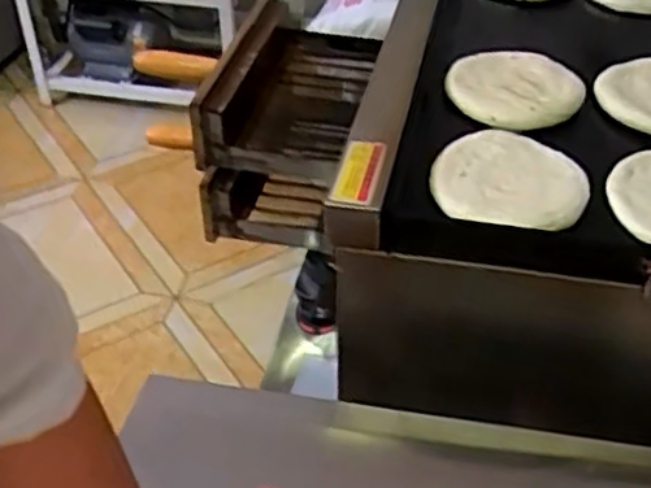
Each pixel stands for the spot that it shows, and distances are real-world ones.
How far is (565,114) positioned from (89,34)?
1.82m

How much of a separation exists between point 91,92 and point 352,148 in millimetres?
1776

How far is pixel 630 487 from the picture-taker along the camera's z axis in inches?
27.63

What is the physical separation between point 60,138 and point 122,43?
12.29 inches

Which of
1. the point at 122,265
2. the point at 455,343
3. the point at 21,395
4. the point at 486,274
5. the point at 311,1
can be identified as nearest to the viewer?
the point at 21,395

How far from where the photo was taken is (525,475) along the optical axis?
71.4cm

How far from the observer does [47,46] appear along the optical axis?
2347mm

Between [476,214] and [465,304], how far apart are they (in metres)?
0.09

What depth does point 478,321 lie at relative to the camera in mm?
661

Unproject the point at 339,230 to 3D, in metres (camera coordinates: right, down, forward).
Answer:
(0.011, -0.010, 0.612)

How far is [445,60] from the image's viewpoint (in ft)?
2.73

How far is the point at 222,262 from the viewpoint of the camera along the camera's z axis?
189.6cm

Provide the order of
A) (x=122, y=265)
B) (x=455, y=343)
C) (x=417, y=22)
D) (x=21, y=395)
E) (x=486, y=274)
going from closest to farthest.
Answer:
(x=21, y=395) < (x=486, y=274) < (x=455, y=343) < (x=417, y=22) < (x=122, y=265)

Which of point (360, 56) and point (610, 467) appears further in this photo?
point (360, 56)

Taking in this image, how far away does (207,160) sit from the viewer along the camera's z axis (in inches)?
32.83

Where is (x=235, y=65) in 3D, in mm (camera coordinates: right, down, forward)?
(-91, -182, 844)

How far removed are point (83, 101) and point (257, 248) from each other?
2.684ft

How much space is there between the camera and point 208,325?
167.8cm

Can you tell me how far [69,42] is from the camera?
2.30 metres

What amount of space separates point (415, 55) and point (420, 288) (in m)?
0.38

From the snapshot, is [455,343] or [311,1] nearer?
[455,343]

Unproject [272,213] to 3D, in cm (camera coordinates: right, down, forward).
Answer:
(-5.7, -3.3, 88.5)
